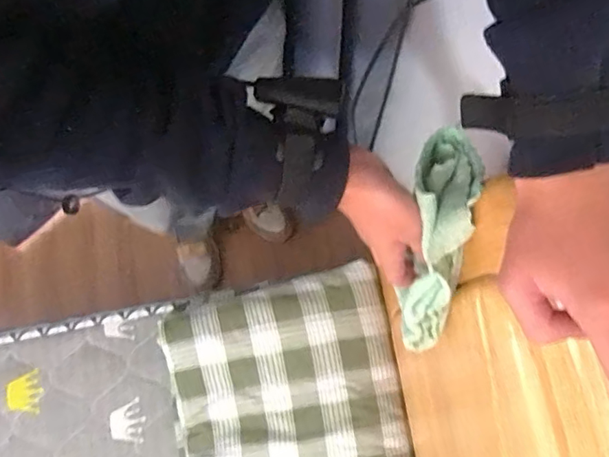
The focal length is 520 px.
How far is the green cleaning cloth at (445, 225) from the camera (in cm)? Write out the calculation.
Opposite edges: (458, 125), (420, 352)
Physical size ~ 19.5 cm
Size in the image = sqrt((458 - 420)**2 + (352 - 125)**2) = 230 px
Depth = focal length * physical size / size in the image = 520 * 19.5 / 230 = 44.1 cm
